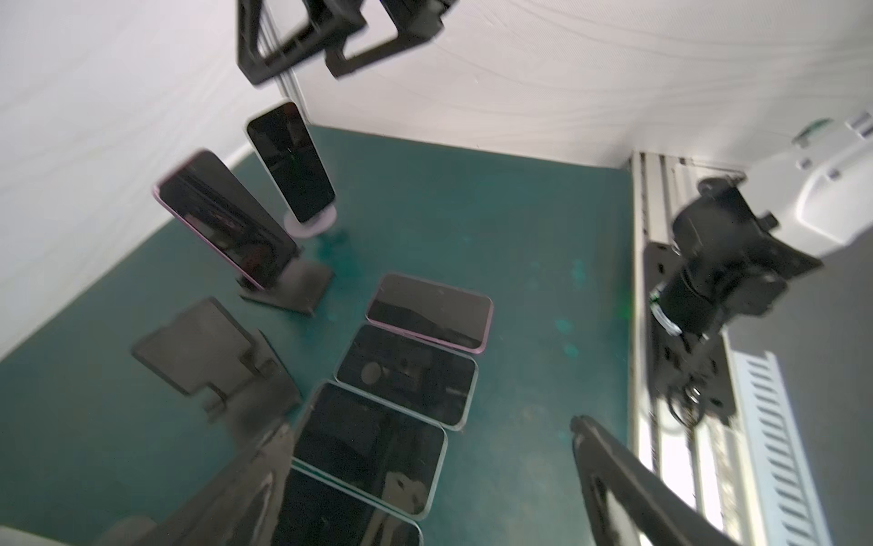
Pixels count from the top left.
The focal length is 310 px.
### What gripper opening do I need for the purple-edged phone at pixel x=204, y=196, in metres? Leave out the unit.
0.069

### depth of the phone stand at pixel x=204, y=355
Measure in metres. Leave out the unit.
0.276

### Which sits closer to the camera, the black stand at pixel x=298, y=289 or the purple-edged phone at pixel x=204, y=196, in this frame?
purple-edged phone

